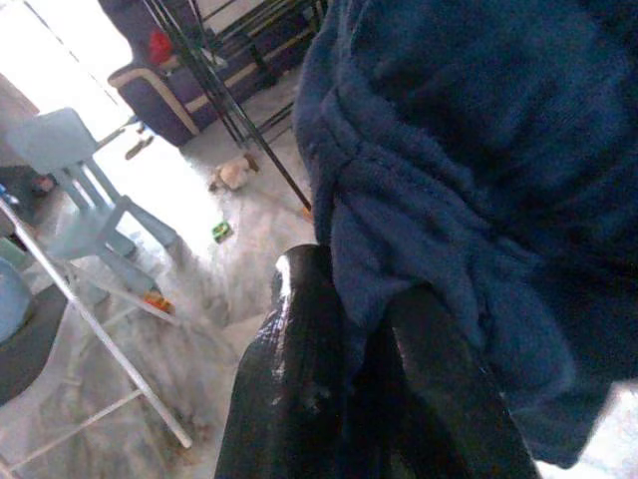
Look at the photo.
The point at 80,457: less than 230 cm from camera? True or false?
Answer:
true
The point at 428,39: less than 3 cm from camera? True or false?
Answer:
false
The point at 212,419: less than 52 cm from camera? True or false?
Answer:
false
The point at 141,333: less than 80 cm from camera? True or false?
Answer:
false
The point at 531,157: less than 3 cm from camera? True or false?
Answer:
false
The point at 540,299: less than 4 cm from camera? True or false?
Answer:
false
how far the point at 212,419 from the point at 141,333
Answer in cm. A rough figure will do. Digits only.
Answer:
46
